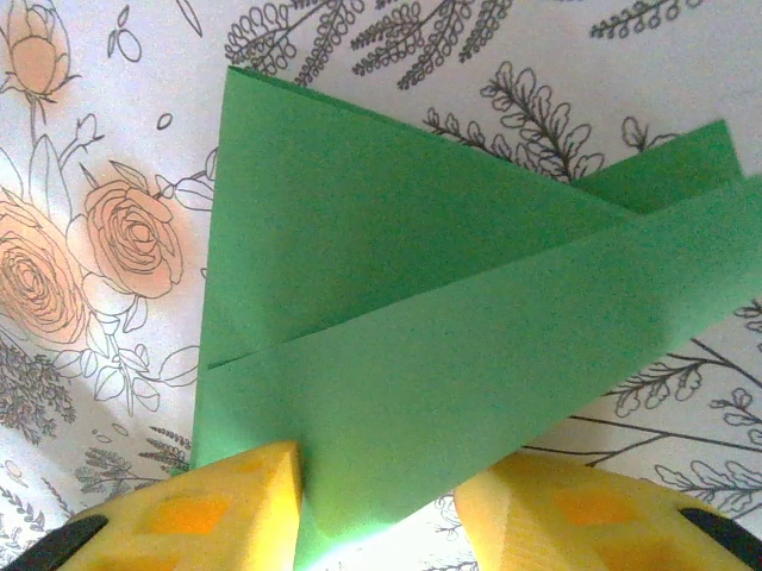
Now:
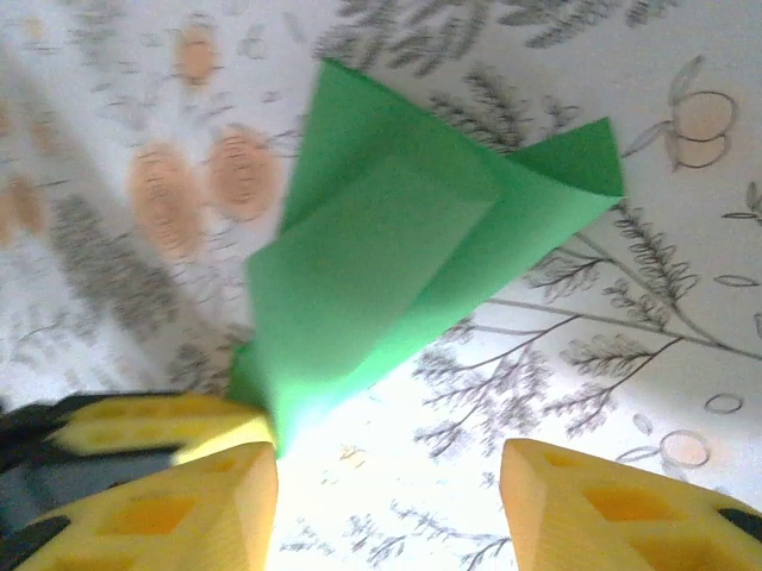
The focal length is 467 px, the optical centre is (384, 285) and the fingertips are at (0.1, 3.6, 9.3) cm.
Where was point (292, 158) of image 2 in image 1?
[209, 211]
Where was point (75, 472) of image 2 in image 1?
out of view
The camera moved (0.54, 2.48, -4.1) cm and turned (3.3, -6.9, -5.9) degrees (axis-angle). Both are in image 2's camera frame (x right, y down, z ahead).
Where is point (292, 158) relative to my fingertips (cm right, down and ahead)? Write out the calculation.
Match in image 1: (209, 211)
Lens distortion: small
Corrected for the turn = (209, 211) rotated by (-3.3, 6.9, 5.9) degrees = (278, 226)
Parallax in y = 226 − 158 = 68 px
Pixels from centre = 226 − 285 = -59 px
Depth = (focal length × move down − pixels from centre × move ahead) ÷ parallax = (467 × 2.48 − (-59) × (-4.1)) ÷ 68 = (1158.16 − 241.9) ÷ 68 = 916.26 ÷ 68 = 13.5 cm
Right of the camera = (x − centre x) × depth ÷ focal length = (292 − 384) × 13.5 ÷ 467 = -2.7 cm
Down from the camera = (y − centre y) × depth ÷ focal length = (158 − 285) × 13.5 ÷ 467 = -3.7 cm
Offset = (right, down, depth) − fingertips = (-2.7, -3.7, 13.5) − (0.1, 3.6, 9.3) = (-2.8, -7.3, 4.2) cm
Between the fingers? no
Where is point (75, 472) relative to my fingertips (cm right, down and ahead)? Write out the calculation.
Match in image 1: out of view, so can't triangulate
Depth ≈ 12.3 cm
Right of the camera ≈ -8.3 cm
Down from the camera ≈ 5.0 cm
Offset = (right, down, depth) − fingertips = (-8.3, 5.0, 12.3) − (0.1, 3.6, 9.3) = (-8.4, 1.4, 3.0) cm
Between the fingers? no
